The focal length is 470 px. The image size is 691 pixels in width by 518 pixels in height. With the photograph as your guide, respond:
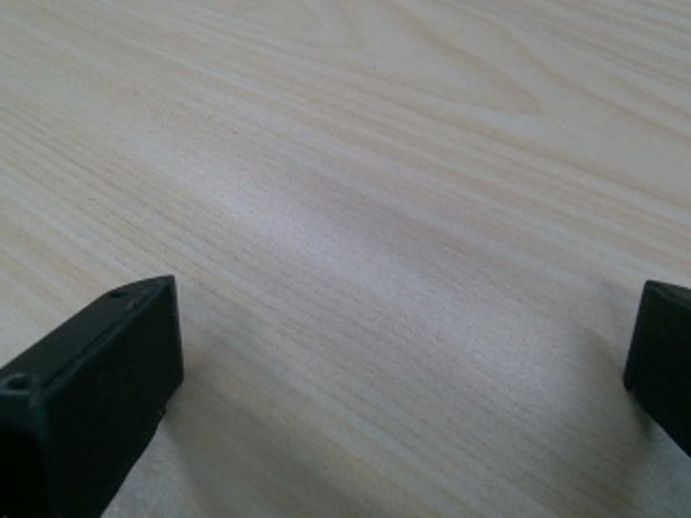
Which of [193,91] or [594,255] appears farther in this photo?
[193,91]

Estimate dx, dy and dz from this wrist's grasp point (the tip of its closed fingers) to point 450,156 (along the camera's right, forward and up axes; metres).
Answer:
(0.017, 0.012, 0.034)

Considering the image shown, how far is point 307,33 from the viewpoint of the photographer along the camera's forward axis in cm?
14.6

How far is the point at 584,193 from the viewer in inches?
4.65

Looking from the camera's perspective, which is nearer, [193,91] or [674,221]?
[674,221]

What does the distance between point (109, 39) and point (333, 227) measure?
98 millimetres

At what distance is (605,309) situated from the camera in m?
0.10

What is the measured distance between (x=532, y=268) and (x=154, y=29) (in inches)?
5.27

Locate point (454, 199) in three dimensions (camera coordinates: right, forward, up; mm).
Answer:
(28, 118, 15)

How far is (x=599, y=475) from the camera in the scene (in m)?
0.09

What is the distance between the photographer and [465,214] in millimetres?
116

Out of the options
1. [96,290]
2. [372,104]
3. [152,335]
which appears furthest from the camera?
[372,104]

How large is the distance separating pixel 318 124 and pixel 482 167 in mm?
46

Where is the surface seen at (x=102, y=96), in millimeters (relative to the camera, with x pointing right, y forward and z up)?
(-70, 136, 47)

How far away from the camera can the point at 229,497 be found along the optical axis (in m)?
0.09

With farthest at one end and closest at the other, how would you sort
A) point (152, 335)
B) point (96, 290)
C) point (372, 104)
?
1. point (372, 104)
2. point (96, 290)
3. point (152, 335)

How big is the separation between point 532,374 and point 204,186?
0.296ft

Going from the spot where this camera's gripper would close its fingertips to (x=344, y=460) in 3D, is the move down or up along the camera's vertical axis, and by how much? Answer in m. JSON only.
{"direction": "down", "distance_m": 0.033}

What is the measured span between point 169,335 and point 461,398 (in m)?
0.06

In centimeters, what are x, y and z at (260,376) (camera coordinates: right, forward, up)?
(-1.8, 10.0, -2.5)

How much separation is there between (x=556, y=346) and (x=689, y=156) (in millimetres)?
69

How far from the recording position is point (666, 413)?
0.245ft

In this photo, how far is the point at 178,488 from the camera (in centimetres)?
9.1

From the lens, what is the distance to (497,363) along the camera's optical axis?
100 mm

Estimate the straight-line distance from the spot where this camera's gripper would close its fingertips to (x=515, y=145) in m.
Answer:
0.05

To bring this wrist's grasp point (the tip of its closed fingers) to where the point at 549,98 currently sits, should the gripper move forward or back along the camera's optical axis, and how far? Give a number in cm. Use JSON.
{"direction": "forward", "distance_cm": 2.0}

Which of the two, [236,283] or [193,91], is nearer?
[236,283]
